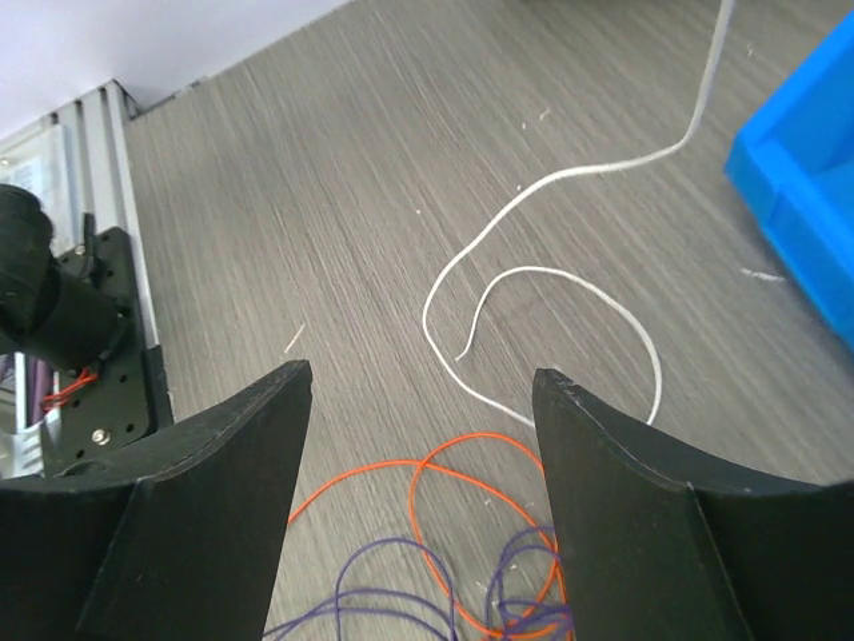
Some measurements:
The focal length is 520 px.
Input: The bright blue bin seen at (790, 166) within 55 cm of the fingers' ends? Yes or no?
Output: yes
